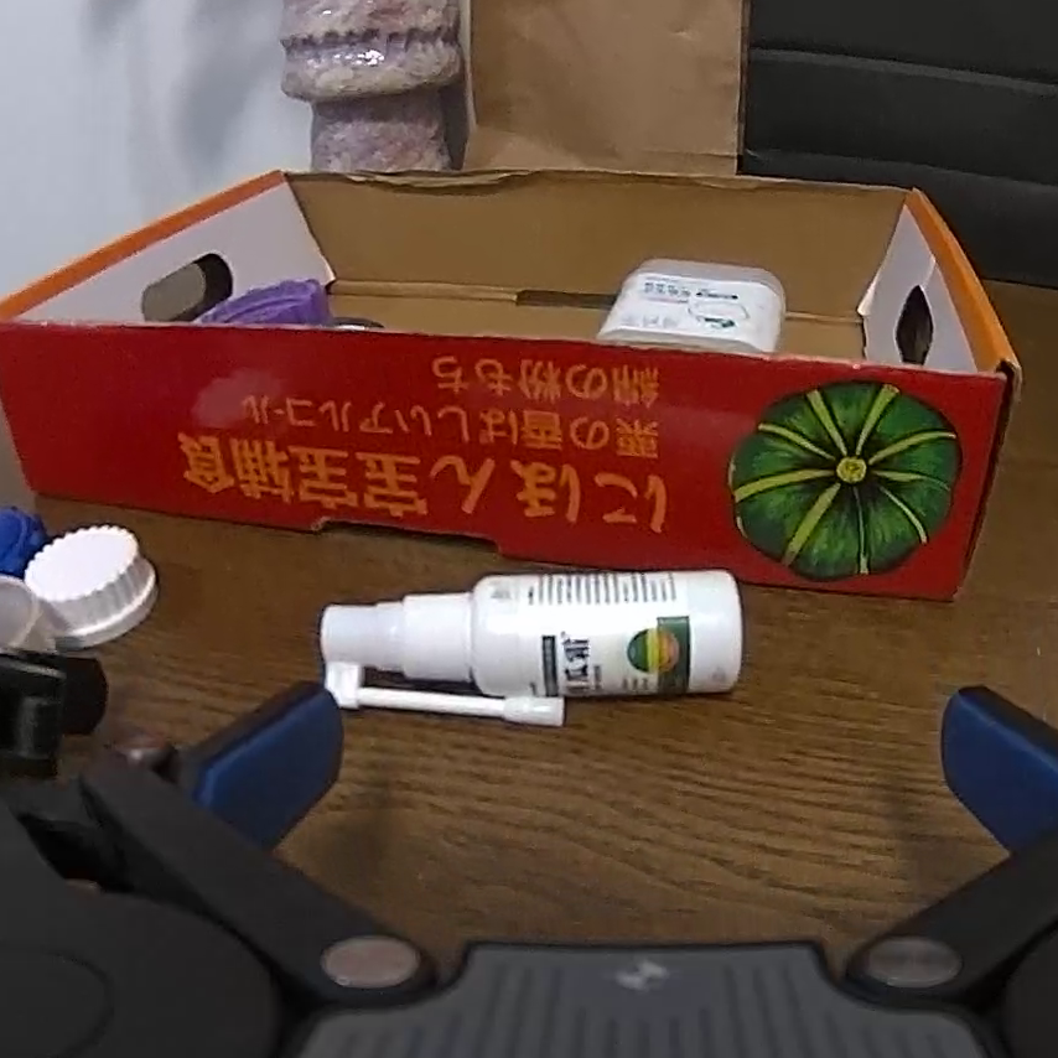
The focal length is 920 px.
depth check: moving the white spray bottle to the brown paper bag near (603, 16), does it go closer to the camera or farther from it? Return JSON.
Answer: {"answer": "farther"}
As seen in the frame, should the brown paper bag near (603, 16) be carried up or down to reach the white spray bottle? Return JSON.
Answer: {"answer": "down"}
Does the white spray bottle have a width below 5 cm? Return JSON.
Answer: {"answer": true}
